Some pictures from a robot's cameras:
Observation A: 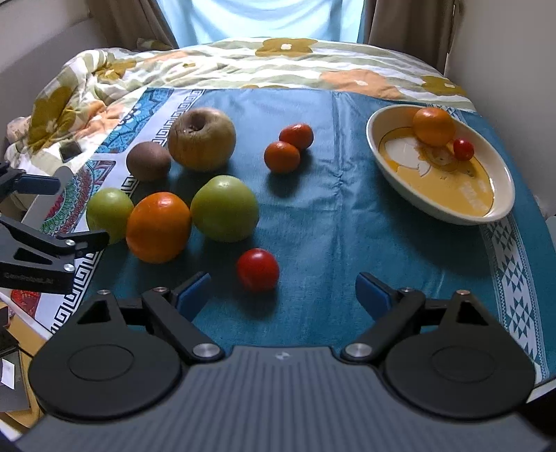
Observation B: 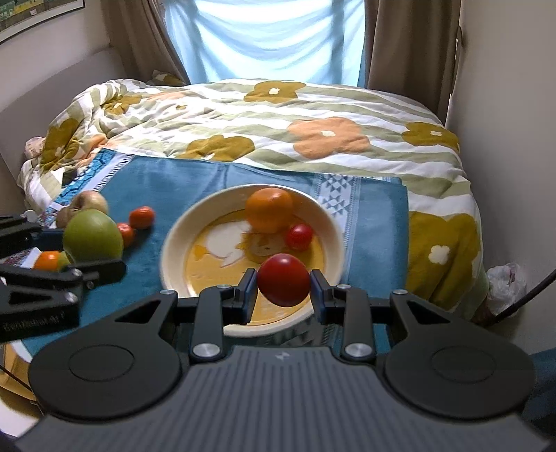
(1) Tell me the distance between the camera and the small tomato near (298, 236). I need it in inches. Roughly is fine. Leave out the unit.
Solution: 11
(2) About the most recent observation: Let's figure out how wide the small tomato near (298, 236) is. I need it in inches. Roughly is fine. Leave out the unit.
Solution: 1
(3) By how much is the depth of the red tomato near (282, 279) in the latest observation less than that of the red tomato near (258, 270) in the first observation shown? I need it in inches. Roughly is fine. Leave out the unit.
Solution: 2
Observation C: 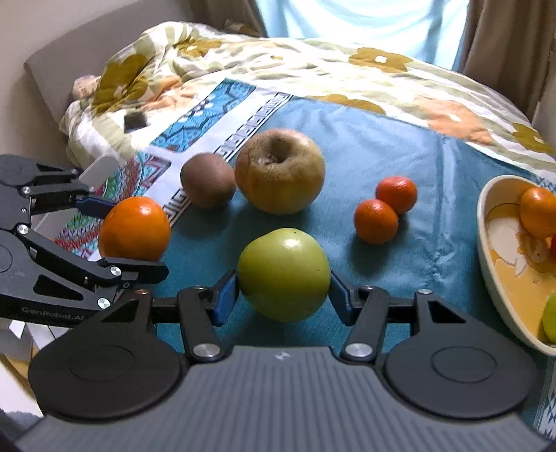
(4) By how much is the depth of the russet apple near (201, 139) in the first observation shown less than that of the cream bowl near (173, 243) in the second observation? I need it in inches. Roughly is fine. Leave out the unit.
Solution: 2
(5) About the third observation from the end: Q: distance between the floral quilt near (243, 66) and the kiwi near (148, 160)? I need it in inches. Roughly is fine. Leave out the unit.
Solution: 35
